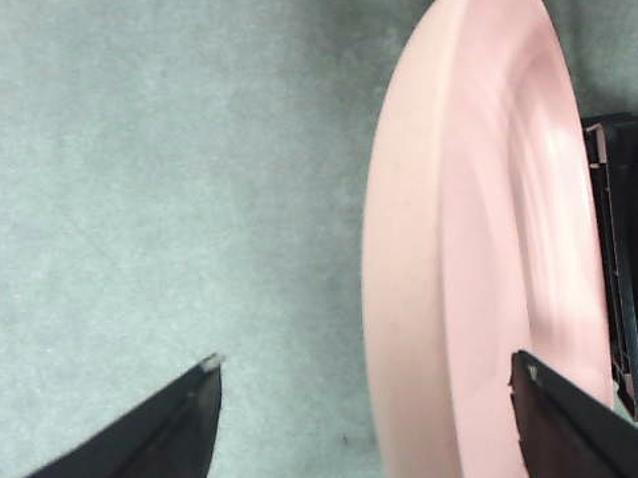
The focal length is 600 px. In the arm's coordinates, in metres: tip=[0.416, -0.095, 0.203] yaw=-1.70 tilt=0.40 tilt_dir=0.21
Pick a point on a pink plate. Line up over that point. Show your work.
Pink plate: pixel (512, 199)
Going straight down, the gripper lands at: (373, 372)
Offset right in the image: about 0.039 m
Offset up in the image: about 0.042 m
Image right, in the arm's axes = (cos(yaw), sin(yaw)) = (cos(-1.70), sin(-1.70)) = (-0.129, -0.992)
Image up, in the arm's axes = (-sin(yaw), cos(yaw)) = (0.992, -0.129)
Move = offset right * image right + offset up * image up = 0.039 * (-0.129, -0.992) + 0.042 * (0.992, -0.129) = (0.037, -0.044) m
Target = tip + move = (0.416, -0.095) + (0.037, -0.044) = (0.453, -0.139) m
Length of the move = sqrt(0.037^2 + (-0.044)^2) = 0.057 m
Lined up before the move (within 0.02 m)? 0.057 >= 0.02, so no
